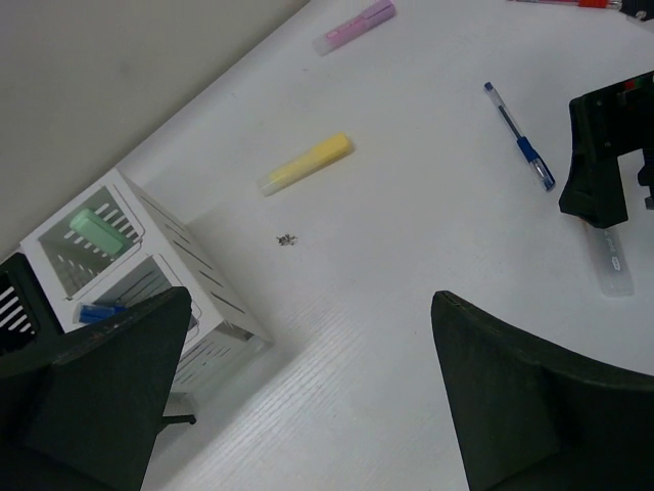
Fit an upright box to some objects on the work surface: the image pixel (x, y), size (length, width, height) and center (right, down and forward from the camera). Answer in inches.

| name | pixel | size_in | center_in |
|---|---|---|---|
| yellow highlighter | [328, 151] | [4.6, 0.9, 0.6] | [-1.0, -3.5, 18.3] |

